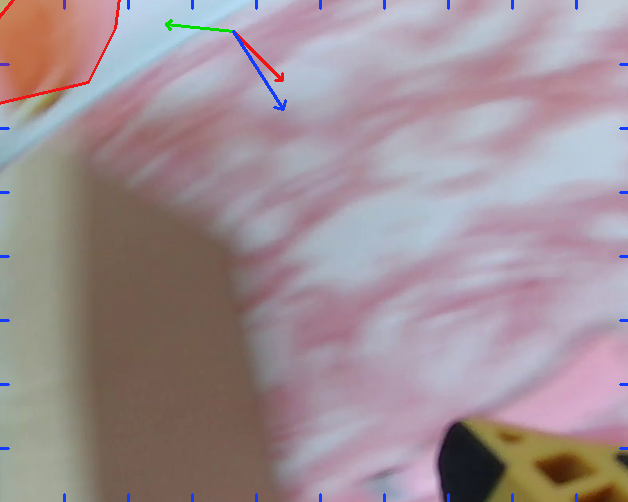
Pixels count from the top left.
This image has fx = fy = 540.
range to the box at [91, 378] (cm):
20.5
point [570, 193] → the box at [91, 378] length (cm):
27.4
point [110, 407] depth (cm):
20.8
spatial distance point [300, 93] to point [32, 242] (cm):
24.6
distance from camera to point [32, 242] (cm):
22.6
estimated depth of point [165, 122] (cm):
46.3
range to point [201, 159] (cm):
42.8
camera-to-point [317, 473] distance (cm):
30.5
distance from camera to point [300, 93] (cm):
40.2
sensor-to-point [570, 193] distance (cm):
28.7
